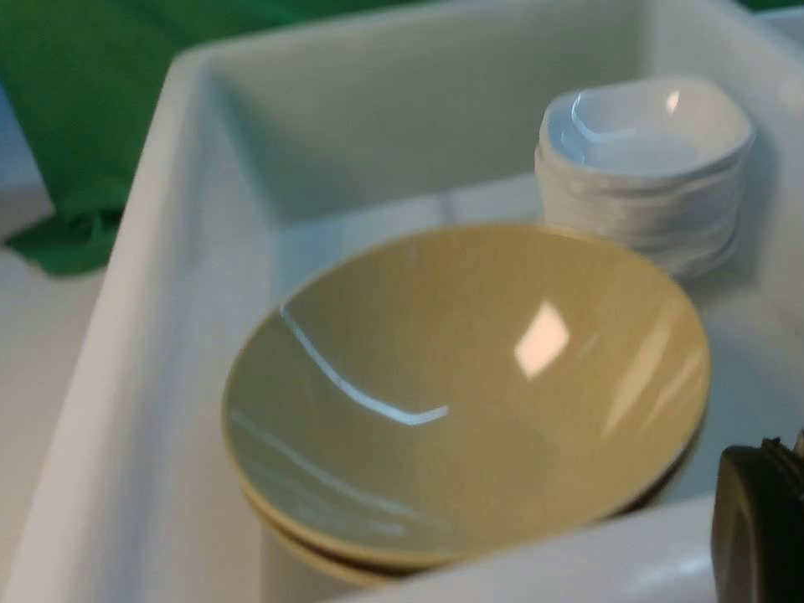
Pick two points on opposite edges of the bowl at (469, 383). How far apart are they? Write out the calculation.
Actual size ≈ 21.3 cm
Edges: (231, 457), (699, 322)
Apparent size = √((699 − 231)² + (457 − 322)²) = 487 px
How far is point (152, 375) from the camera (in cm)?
33.0
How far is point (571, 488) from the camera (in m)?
0.370
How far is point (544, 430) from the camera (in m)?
0.405
